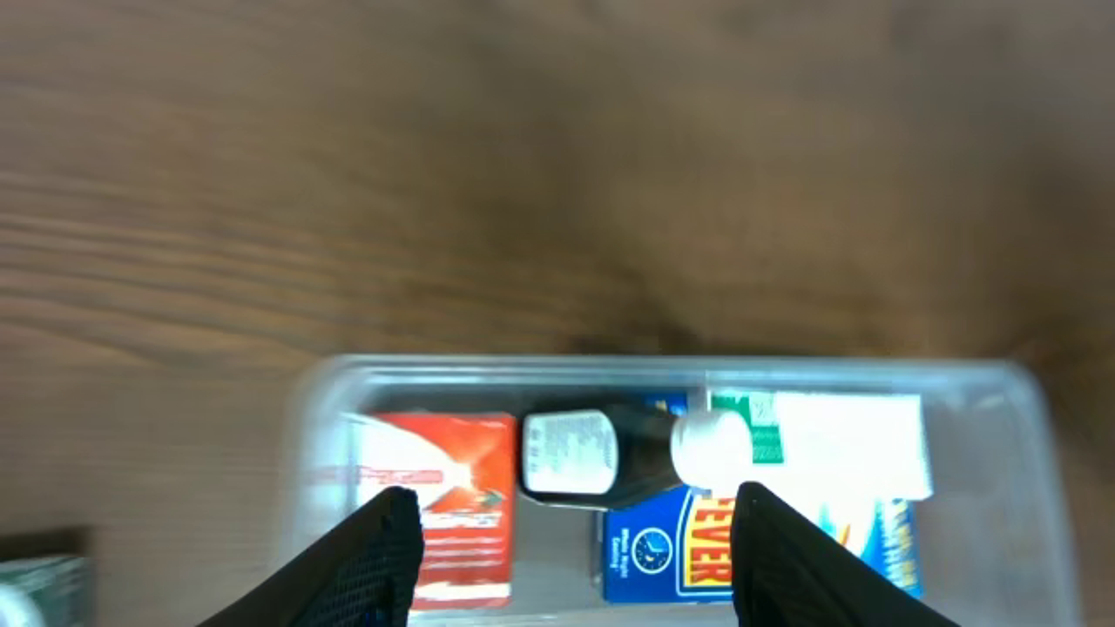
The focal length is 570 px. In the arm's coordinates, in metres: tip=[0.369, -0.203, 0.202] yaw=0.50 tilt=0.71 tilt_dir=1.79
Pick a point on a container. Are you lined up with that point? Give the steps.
Container: pixel (993, 530)
Spot straight below the gripper: (470, 468)
Offset right in the image ≈ 0.328 m
Offset up in the image ≈ -0.040 m
Image right, in the arm's axes = (cos(yaw), sin(yaw)) = (cos(0.50), sin(0.50)) = (0.878, 0.479)
Image up, in the arm's axes = (-sin(yaw), cos(yaw)) = (-0.479, 0.878)
Move = offset right * image right + offset up * image up = 0.328 * (0.878, 0.479) + (-0.040) * (-0.479, 0.878) = (0.307, 0.122) m
New position = tip + move = (0.369, -0.203) + (0.307, 0.122) = (0.676, -0.081) m
Length of the move = sqrt(0.307^2 + 0.122^2) = 0.330 m
Lined up (within 0.02 m)? 0.330 >= 0.02, so no
